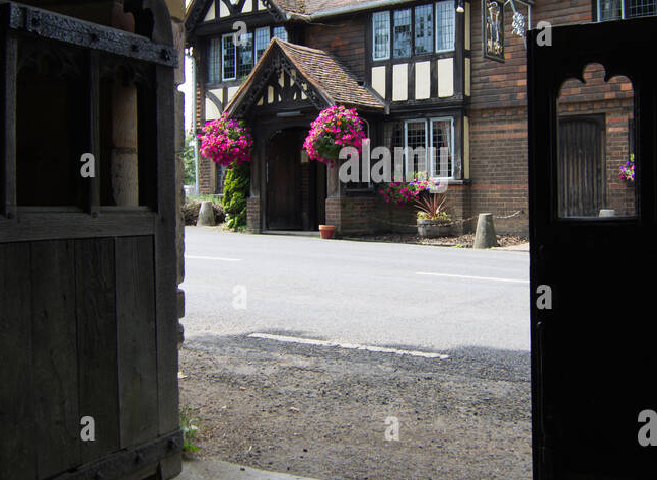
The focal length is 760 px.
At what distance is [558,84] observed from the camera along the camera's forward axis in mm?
2401

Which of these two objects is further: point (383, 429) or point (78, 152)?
point (383, 429)

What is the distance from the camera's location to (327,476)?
328 cm

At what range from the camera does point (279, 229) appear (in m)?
21.1

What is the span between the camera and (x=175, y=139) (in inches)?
130

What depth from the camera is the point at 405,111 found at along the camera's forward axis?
1936 cm

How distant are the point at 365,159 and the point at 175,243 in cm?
1597

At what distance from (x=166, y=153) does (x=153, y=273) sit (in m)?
0.49

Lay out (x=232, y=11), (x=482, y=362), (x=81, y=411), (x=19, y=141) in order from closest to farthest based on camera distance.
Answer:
(x=81, y=411) → (x=19, y=141) → (x=482, y=362) → (x=232, y=11)

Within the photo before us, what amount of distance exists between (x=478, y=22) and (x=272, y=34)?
6654mm

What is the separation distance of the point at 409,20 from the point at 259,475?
17479 millimetres

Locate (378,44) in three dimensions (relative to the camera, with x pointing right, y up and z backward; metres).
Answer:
(1.35, 5.22, -19.95)

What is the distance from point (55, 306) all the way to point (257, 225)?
18.0 metres

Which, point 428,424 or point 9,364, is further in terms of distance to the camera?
point 428,424

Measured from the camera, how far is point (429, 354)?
18.9ft

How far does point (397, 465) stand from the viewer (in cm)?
341

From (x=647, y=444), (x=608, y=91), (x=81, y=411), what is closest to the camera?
(x=647, y=444)

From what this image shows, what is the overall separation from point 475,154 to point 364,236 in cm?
340

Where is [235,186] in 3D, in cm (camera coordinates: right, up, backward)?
(-259, 152, -2175)

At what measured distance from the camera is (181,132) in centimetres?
360

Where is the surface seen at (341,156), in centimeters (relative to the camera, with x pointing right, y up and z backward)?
(33, 202, -1826)

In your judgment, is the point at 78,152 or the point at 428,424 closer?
the point at 78,152

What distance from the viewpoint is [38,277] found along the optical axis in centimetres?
254
